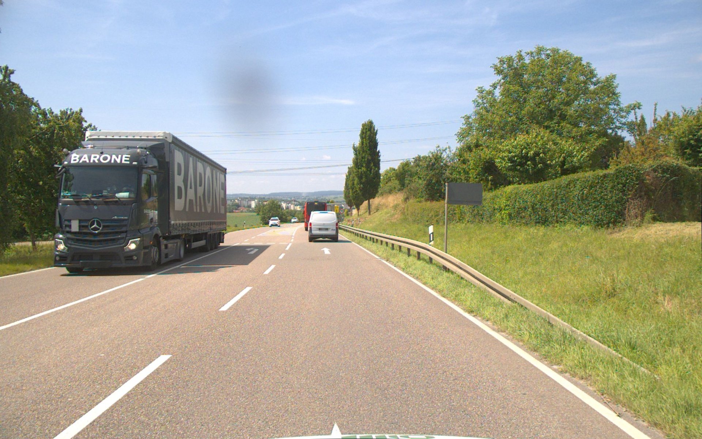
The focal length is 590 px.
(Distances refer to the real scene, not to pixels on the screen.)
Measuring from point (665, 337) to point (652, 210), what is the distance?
32.9 feet

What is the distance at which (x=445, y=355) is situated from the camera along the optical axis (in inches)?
257

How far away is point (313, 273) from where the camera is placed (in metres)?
16.2

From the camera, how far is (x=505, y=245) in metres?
17.9

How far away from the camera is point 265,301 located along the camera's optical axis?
34.9 ft

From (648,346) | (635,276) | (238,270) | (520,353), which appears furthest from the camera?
(238,270)

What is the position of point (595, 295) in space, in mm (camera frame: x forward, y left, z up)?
(9442, -3812, -1217)

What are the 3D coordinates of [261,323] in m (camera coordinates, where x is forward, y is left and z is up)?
(8.54, 1.38, -1.49)

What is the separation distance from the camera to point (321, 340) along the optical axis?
7.34m

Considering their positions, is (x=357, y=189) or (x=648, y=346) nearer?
(x=648, y=346)

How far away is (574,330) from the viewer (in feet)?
22.2

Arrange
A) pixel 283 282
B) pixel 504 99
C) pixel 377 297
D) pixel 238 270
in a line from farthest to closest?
1. pixel 504 99
2. pixel 238 270
3. pixel 283 282
4. pixel 377 297

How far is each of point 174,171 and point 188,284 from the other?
7.08 m

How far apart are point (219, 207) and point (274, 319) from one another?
2120 cm

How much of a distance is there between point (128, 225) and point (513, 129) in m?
35.0

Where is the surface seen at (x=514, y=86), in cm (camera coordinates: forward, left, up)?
(4389, -1174, 915)

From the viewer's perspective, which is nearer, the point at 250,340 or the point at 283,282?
the point at 250,340

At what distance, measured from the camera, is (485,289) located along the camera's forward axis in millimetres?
10857

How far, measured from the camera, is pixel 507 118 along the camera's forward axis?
4131 centimetres

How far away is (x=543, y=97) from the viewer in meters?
42.7

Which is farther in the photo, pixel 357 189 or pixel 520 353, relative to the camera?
pixel 357 189

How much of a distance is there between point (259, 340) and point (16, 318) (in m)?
4.42

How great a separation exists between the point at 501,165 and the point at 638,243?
43.2 ft
